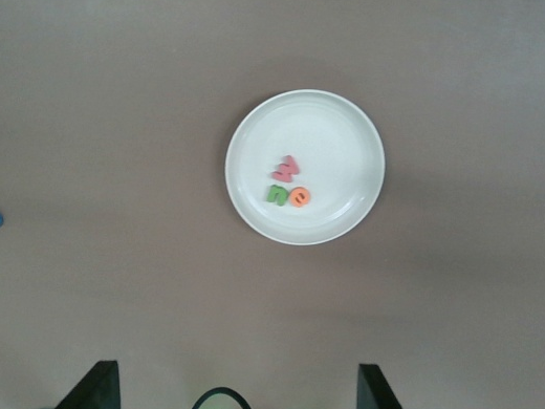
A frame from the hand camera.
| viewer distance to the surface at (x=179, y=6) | 47.1cm |
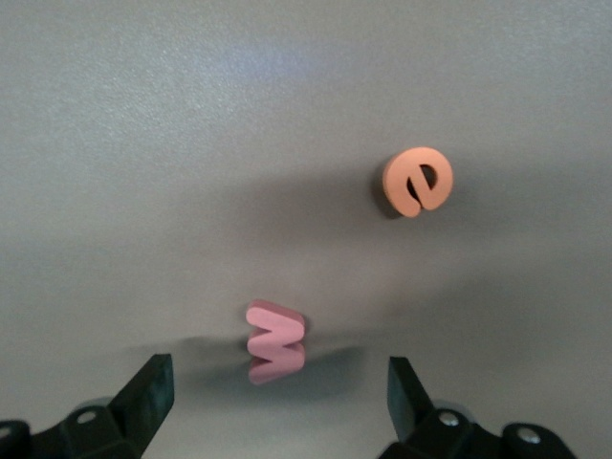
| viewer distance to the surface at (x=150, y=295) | 15.8cm |
